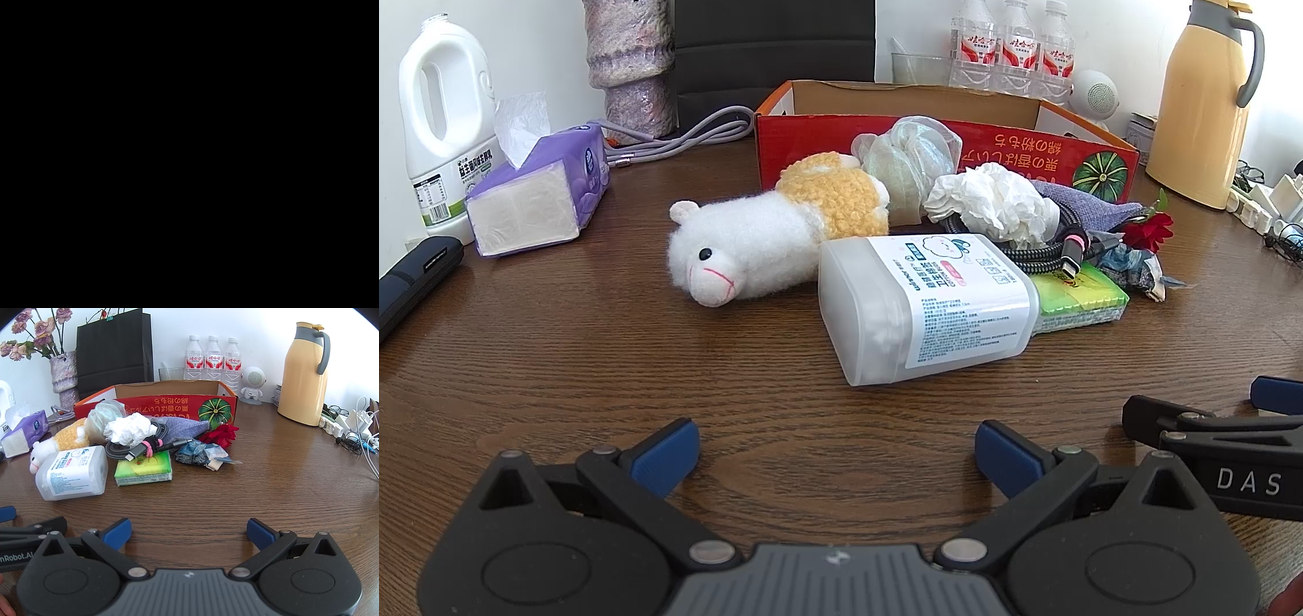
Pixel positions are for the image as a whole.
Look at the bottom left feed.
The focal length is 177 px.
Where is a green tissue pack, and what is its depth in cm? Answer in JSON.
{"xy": [144, 469], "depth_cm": 18.9}
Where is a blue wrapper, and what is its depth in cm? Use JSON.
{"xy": [199, 454], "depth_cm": 22.1}
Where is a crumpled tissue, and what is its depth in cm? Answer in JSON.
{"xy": [129, 431], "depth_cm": 21.6}
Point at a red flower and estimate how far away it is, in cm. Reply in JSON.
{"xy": [222, 434], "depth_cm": 23.2}
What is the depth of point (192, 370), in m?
0.481
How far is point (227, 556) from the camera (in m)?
0.132
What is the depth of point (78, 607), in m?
0.033
